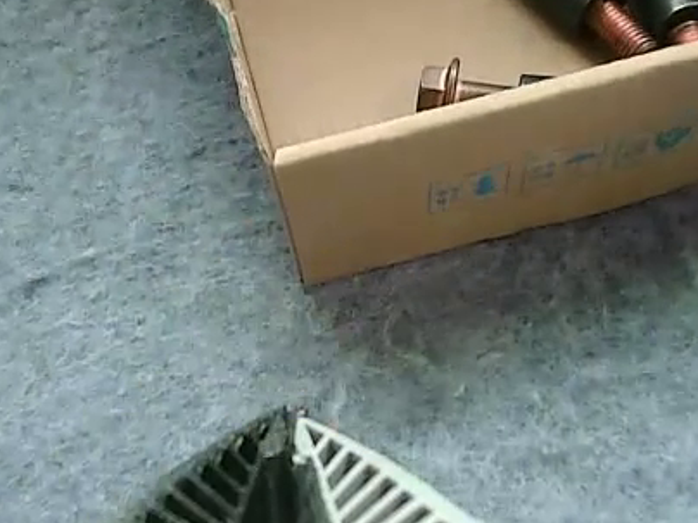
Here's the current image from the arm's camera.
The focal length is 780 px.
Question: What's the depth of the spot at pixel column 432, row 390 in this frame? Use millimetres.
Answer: 182 mm from the camera.

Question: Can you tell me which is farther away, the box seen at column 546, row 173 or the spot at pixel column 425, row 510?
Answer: The more distant is the box seen at column 546, row 173.

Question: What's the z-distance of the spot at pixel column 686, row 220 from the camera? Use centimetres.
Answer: It's 19.9 cm away.

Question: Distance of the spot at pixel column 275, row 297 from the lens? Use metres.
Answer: 0.199 m from the camera.

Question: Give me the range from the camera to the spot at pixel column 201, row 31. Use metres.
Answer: 0.253 m or so.

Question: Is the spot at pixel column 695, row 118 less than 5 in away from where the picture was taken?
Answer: no

